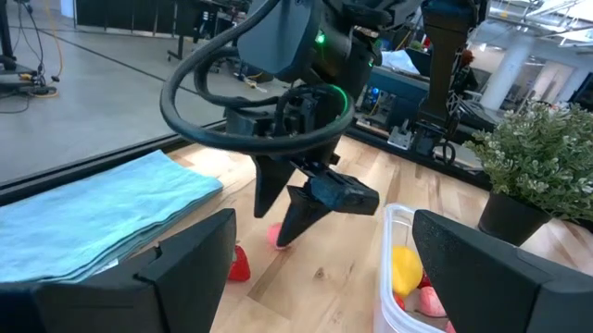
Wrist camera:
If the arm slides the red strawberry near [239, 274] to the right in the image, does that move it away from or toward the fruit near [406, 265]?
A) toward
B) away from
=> A
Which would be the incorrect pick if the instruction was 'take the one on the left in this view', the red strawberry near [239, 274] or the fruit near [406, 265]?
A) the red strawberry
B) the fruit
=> B
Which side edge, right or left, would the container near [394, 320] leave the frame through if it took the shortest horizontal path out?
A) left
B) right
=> B
